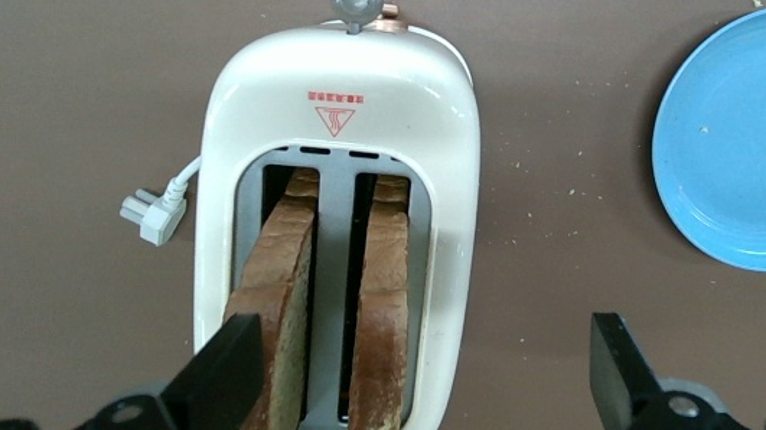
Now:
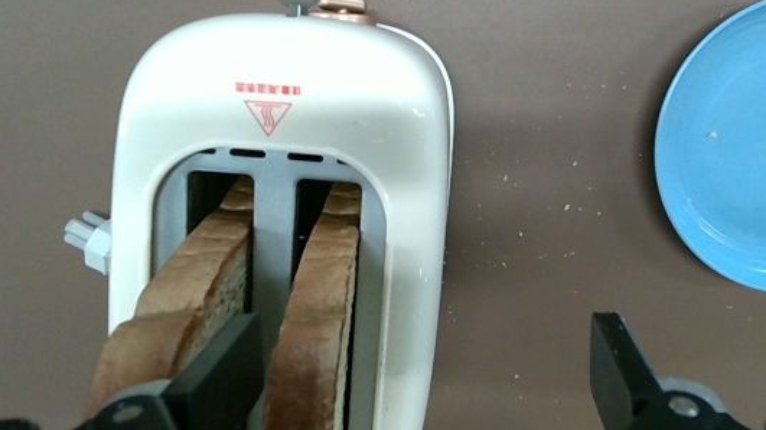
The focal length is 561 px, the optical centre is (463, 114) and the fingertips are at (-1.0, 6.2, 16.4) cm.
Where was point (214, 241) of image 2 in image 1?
[290, 224]
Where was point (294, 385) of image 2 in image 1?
[376, 341]
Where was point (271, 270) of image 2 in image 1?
[333, 248]
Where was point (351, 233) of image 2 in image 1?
[402, 218]
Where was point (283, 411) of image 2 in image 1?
[369, 361]
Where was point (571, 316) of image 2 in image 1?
[573, 289]
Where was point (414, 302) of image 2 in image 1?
[452, 276]
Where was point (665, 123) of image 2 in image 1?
[663, 119]
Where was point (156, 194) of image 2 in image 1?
[237, 183]
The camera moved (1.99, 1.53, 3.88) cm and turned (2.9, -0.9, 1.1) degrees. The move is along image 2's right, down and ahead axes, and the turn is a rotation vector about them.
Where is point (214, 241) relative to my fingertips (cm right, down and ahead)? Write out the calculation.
Match in image 1: (290, 224)
Lens distortion: small
Without the rotation = (290, 224) rotated by (-2.9, 0.9, -1.1) degrees = (300, 256)
Parallax in x = 300 - 214 = 86 px
Pixels from centre = 300 - 463 = -163 px
Depth = (focal length * move right - pixels from centre * move ahead) / parallax = (561 * 1.99 - (-163) * 3.88) / 86 = (1116.39 - (-632.44)) / 86 = 1748.83 / 86 = 20.3 cm
Right of the camera = (x - centre x) * depth / focal length = (214 - 463) * 20.3 / 561 = -9.0 cm
Down from the camera = (y - centre y) * depth / focal length = (241 - 114) * 20.3 / 561 = 4.6 cm
From the fingertips = (right, down, depth) - fingertips = (-9.0, 4.6, 20.3) - (-1.0, 6.2, 16.4) = (-8.0, -1.6, 3.9) cm
Would closing now pinch that exact spot? no
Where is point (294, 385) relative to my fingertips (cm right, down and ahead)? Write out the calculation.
Match in image 1: (376, 341)
Lens distortion: small
Without the rotation = (376, 341) rotated by (-2.9, 0.9, -1.1) degrees = (388, 376)
Parallax in x = 388 - 294 = 94 px
Pixels from centre = 388 - 463 = -75 px
Depth = (focal length * move right - pixels from centre * move ahead) / parallax = (561 * 1.99 - (-75) * 3.88) / 94 = (1116.39 - (-291)) / 94 = 1407.39 / 94 = 15.0 cm
Right of the camera = (x - centre x) * depth / focal length = (294 - 463) * 15.0 / 561 = -4.5 cm
Down from the camera = (y - centre y) * depth / focal length = (385 - 114) * 15.0 / 561 = 7.2 cm
From the fingertips = (right, down, depth) - fingertips = (-4.5, 7.2, 15.0) - (-1.0, 6.2, 16.4) = (-3.5, 1.0, -1.4) cm
Would closing now pinch that exact spot? maybe
